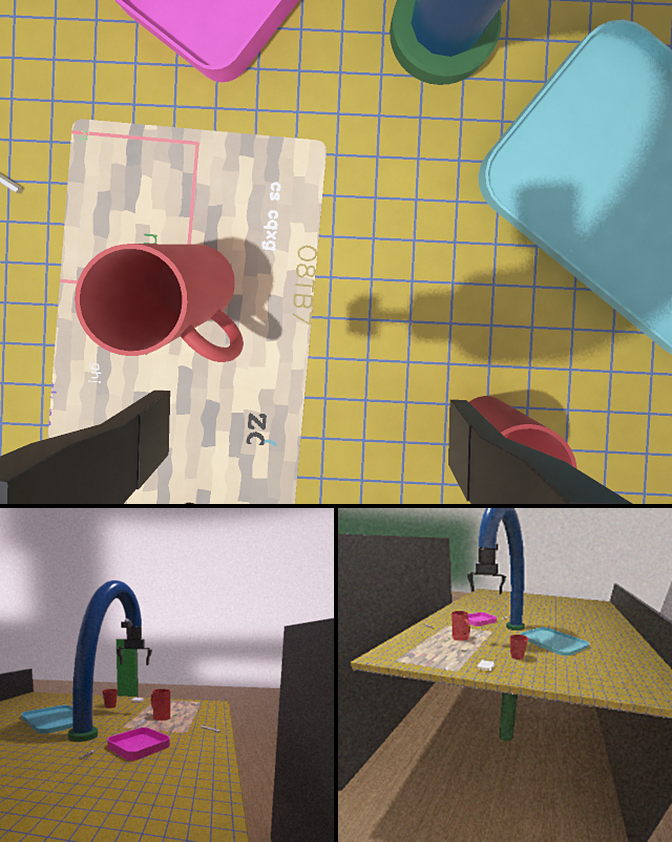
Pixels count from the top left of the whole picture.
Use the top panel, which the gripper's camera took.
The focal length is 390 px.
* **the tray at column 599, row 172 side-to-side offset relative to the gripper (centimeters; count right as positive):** 23.5
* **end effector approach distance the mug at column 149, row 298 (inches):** 6.9
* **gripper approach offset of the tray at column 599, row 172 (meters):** 0.199
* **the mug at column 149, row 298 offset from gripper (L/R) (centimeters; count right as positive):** -14.4
